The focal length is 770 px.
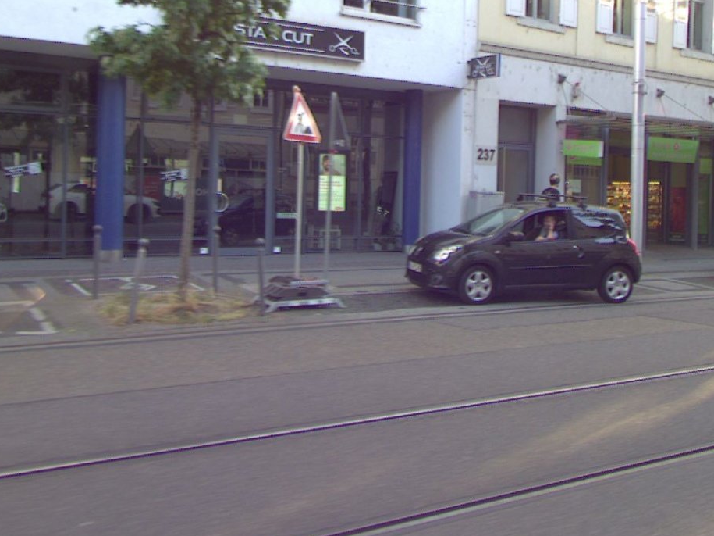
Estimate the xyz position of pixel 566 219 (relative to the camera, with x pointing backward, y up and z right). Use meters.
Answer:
(-11.76, 0.72, 3.20)

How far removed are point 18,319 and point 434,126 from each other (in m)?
11.1

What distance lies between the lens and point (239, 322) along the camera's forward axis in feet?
29.5

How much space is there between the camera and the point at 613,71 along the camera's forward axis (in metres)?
19.1

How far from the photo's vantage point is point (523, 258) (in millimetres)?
11581

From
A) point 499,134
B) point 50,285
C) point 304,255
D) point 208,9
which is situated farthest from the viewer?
point 499,134

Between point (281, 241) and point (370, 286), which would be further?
point (281, 241)

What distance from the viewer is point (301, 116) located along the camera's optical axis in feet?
37.7

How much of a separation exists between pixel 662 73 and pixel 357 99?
8832 millimetres

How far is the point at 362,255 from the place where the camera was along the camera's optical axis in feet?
51.6

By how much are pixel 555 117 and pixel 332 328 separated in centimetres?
1168

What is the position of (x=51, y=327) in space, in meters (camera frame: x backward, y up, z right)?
(-8.27, -0.61, -3.28)

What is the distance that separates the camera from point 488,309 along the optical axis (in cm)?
1016

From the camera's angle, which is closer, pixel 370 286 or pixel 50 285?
pixel 50 285

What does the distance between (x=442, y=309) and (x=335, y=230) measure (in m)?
7.25

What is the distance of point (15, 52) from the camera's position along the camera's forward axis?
13211 mm

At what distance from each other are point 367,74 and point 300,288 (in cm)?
709

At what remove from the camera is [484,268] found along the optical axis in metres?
11.4

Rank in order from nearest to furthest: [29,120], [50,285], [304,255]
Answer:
1. [50,285]
2. [304,255]
3. [29,120]

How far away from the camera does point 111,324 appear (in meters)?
8.58

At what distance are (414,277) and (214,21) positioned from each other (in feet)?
15.1

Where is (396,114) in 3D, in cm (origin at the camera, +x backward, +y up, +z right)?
(-1820, 354, 95)
